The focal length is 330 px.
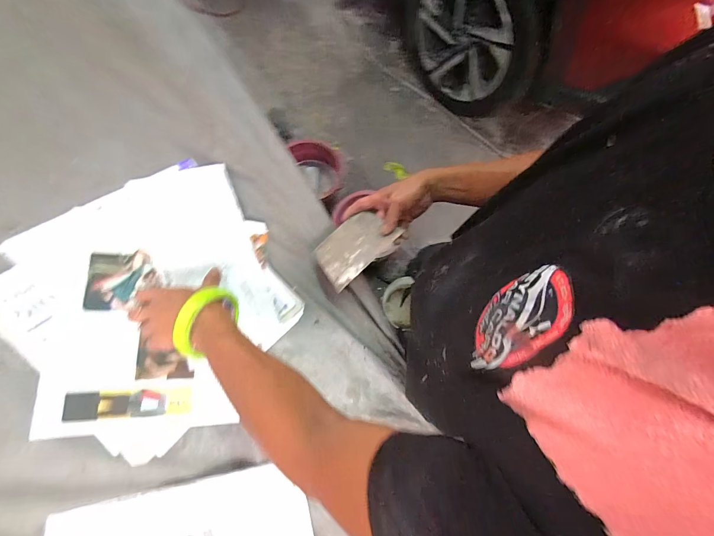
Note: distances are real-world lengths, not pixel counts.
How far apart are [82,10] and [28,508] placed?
0.720 metres

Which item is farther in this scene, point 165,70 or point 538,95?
point 538,95

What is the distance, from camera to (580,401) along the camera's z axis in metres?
0.141

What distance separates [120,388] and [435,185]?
557 millimetres

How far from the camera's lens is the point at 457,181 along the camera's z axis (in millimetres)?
521

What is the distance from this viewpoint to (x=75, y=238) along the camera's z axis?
495 millimetres

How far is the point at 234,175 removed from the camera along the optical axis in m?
0.596

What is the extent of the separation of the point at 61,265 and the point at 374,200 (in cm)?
48.8

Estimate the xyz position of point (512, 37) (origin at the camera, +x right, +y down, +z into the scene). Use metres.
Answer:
(0.653, -0.971, 1.385)

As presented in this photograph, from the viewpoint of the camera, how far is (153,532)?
1.513 ft

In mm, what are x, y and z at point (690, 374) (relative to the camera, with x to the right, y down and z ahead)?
(117, 37, 115)

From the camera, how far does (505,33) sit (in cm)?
140.2

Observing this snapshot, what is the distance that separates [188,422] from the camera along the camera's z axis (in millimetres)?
484

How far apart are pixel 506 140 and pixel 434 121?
1.361 ft

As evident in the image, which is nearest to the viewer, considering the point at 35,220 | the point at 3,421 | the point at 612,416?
the point at 612,416

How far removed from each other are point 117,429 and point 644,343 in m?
0.591

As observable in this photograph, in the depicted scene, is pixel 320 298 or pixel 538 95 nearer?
pixel 320 298

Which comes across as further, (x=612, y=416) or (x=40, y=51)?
(x=40, y=51)

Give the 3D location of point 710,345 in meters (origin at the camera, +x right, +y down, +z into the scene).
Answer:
(0.131, 0.029, 0.122)

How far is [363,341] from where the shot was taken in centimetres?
61.3

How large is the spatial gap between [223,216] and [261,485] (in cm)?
42.8

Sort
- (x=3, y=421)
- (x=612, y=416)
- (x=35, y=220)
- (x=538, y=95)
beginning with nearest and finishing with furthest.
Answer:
(x=612, y=416) < (x=3, y=421) < (x=35, y=220) < (x=538, y=95)

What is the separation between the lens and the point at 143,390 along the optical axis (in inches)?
18.74
